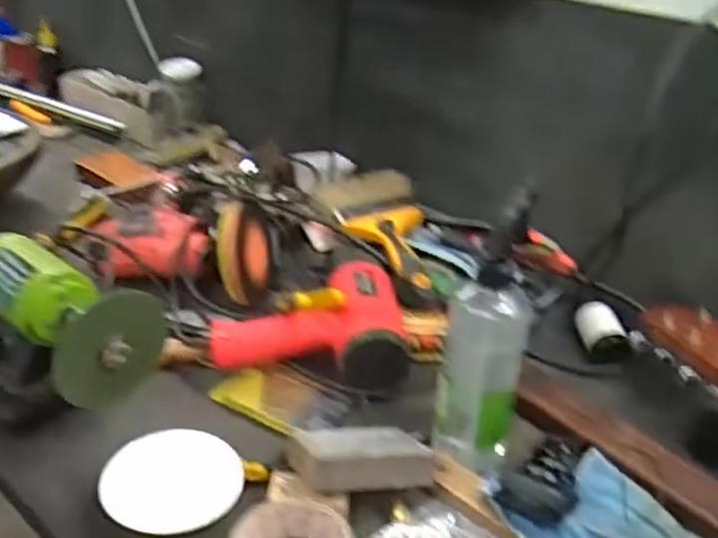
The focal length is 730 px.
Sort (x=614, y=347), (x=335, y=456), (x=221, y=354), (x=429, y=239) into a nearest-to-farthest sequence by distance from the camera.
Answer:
(x=335, y=456)
(x=221, y=354)
(x=614, y=347)
(x=429, y=239)

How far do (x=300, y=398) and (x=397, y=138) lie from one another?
418mm

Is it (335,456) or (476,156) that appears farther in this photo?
(476,156)

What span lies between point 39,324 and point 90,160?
565 mm

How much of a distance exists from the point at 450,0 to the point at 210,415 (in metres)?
0.56

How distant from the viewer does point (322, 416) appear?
65.9cm

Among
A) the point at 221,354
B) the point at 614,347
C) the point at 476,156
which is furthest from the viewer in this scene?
the point at 476,156

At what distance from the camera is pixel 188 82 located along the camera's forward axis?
122.2 cm

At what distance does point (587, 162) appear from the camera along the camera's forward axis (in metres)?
0.88

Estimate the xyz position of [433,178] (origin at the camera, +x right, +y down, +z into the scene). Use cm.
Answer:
(9.9, -12.0, 97.6)

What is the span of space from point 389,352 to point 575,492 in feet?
0.66

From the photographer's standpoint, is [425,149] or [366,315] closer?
[366,315]

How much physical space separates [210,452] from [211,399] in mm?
108

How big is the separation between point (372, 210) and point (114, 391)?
394 millimetres

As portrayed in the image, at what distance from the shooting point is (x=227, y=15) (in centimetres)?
115.2

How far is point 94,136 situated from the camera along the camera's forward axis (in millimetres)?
1280

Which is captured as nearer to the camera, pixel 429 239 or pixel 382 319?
pixel 382 319

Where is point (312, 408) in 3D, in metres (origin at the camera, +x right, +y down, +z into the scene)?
(-0.043, 0.129, 0.673)

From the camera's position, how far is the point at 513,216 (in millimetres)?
542

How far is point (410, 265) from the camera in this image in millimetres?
801

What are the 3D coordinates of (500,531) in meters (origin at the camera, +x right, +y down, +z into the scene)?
(0.109, 0.203, 0.565)

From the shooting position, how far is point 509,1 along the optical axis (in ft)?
2.86

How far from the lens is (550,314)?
0.83 metres
